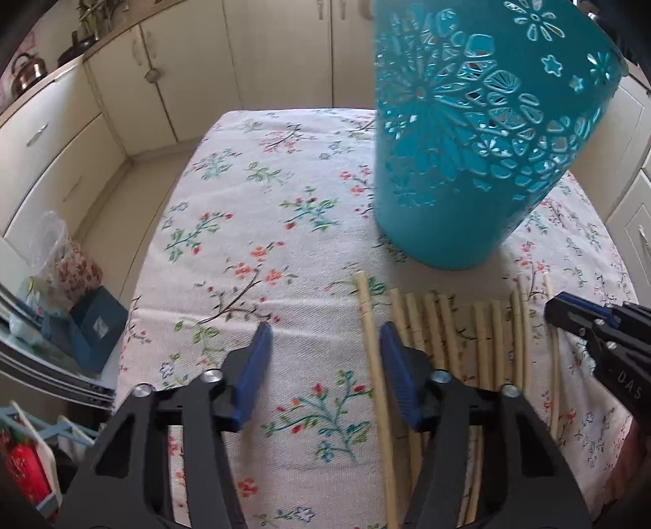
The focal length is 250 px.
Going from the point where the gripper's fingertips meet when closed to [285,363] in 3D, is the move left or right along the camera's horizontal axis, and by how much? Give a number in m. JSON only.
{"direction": "left", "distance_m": 0.019}

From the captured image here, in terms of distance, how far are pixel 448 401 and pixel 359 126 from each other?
0.848 ft

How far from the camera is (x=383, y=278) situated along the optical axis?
5.62 inches

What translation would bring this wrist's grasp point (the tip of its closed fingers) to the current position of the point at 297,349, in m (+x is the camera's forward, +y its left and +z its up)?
(-0.009, 0.013, -0.008)

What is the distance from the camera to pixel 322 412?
0.104 m

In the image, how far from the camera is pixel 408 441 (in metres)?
0.093

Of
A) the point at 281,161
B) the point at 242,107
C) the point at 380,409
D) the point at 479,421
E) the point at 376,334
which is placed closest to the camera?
the point at 479,421

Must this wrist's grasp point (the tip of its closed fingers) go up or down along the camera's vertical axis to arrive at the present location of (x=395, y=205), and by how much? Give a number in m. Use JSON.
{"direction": "up", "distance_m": 0.068}

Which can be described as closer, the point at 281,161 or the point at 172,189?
the point at 281,161

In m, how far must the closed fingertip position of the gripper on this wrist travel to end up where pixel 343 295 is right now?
0.022

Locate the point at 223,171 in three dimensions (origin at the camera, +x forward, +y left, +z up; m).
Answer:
(0.198, 0.088, 0.083)

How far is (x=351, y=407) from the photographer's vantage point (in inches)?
4.12

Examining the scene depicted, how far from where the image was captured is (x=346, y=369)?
0.115m

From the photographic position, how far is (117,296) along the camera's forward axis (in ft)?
2.004

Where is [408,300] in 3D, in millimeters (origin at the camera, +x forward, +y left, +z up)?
(134, -48, -20)

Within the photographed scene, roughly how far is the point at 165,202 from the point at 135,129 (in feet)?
1.670

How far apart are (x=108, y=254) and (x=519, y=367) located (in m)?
1.130

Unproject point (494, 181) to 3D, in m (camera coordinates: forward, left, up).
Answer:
(0.079, -0.068, 0.033)

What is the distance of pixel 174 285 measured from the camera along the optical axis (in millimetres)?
140

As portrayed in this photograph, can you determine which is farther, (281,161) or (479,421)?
(281,161)

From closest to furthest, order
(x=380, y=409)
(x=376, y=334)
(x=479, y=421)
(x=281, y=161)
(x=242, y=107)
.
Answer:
1. (x=479, y=421)
2. (x=380, y=409)
3. (x=376, y=334)
4. (x=281, y=161)
5. (x=242, y=107)

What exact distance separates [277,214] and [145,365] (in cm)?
13.3

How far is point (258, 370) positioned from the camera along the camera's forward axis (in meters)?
0.094

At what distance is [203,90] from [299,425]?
1.120m

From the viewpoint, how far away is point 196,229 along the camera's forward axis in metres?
0.164

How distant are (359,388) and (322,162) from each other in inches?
6.85
